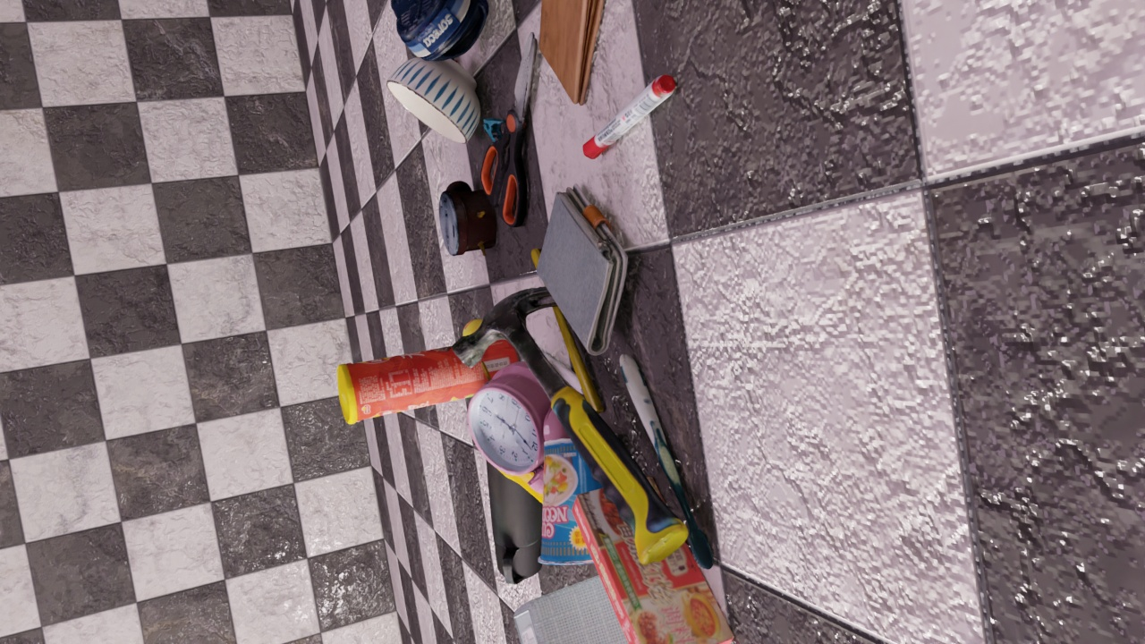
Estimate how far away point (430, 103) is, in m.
0.949
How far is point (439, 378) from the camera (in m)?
0.964
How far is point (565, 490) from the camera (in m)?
0.710
